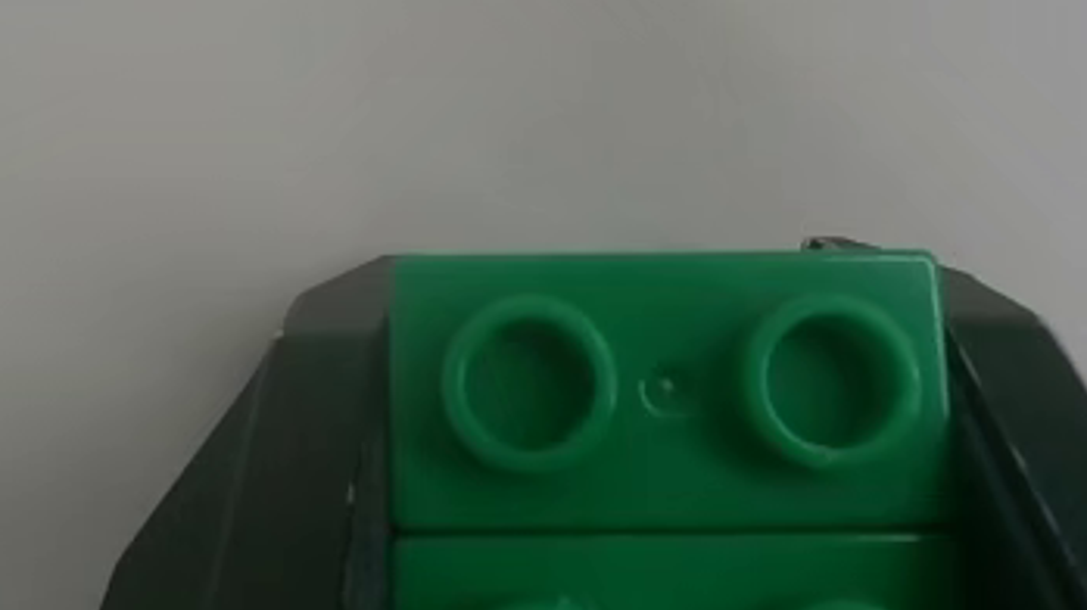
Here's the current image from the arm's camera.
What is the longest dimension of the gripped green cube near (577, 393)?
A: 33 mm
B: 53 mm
A

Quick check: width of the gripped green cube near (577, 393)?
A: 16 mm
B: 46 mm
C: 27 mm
A

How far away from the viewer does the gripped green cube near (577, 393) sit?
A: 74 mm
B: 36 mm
A

